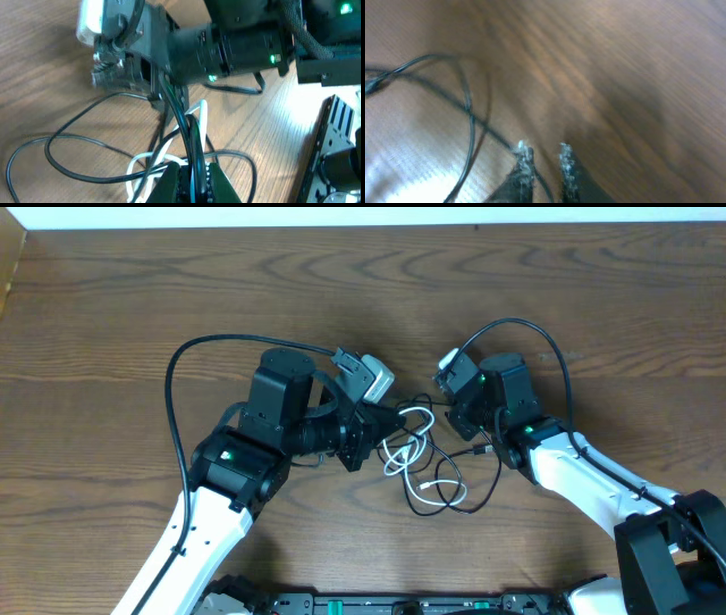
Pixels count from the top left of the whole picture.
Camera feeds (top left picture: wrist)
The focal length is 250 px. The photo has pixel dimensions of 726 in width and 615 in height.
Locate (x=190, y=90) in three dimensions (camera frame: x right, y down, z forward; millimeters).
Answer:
(17, -18, 422)

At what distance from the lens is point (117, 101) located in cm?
36.7

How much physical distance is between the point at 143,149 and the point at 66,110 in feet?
0.367

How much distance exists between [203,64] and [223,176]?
149mm

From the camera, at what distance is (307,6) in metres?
0.192

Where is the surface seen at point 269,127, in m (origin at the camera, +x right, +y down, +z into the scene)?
(0.162, 0.048, 0.453)

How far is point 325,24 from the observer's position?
172 mm

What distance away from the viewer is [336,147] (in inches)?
17.91

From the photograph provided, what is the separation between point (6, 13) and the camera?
1.189 ft

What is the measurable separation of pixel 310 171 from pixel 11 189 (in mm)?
425

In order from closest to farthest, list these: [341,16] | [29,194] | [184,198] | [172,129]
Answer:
[184,198] → [341,16] → [29,194] → [172,129]

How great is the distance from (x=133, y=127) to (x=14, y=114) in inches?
5.63

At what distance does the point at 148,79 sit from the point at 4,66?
0.223 metres

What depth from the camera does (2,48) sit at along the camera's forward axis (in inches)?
13.36

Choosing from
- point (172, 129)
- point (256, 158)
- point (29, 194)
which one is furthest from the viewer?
point (256, 158)

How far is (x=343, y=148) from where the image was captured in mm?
461

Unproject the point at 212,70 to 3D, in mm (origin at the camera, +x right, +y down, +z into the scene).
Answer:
(28, -27, 221)

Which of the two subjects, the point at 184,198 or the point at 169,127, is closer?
the point at 184,198

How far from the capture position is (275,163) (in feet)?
1.389

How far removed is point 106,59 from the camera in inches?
8.14

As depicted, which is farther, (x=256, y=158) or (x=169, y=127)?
(x=256, y=158)

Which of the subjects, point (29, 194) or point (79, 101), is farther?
point (79, 101)

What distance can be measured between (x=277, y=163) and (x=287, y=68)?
26.8cm
